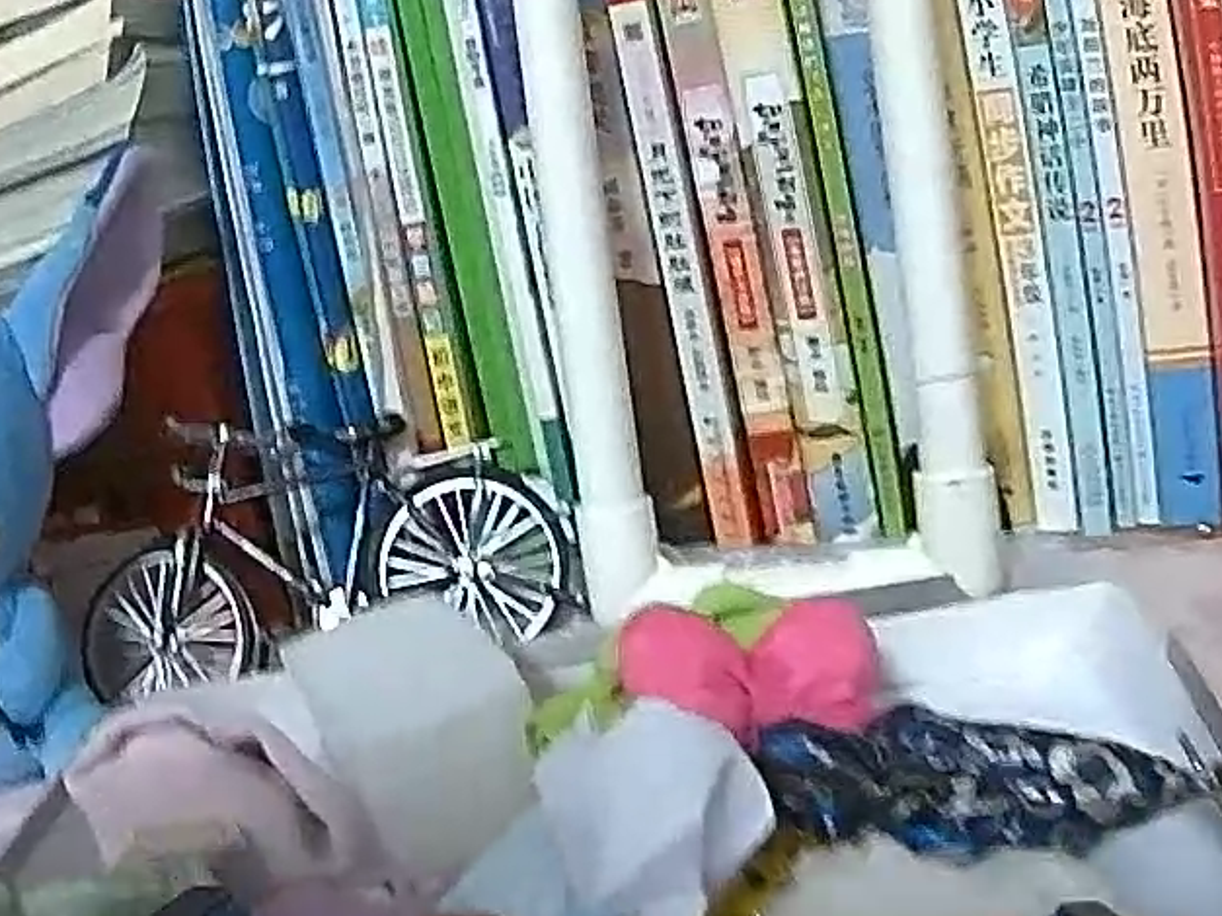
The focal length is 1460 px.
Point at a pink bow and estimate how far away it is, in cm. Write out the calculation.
Location: (811, 669)
Edge pixels: (621, 680), (878, 667)
Apparent span = √((878 − 621)² + (680 − 667)²) = 257 px
Real span ≈ 6.0 cm
Distance from the camera = focal length × real span / apparent span = 1460 × 6.0 / 257 = 34.1 cm
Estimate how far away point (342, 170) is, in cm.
46.5
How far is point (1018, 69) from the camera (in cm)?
43.7
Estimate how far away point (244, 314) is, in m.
0.496
